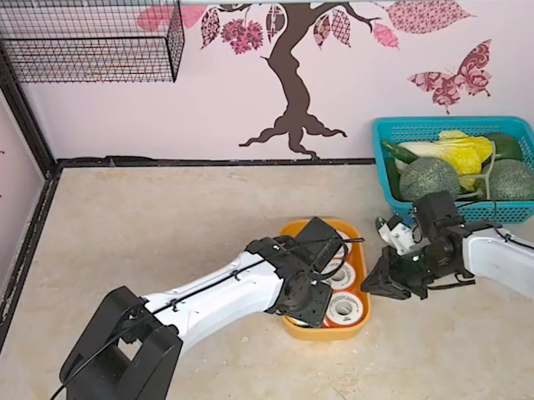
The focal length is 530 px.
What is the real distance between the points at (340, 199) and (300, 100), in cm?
23.8
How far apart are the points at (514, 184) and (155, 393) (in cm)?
82.6
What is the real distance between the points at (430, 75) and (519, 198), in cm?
31.9
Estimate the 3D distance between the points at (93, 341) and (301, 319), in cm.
37.7
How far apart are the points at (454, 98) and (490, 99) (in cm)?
7.6
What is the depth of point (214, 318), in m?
0.56
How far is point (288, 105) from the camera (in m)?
1.18
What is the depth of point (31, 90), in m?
1.15
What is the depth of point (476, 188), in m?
1.10
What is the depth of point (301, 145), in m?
1.24
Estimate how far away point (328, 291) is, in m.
0.82
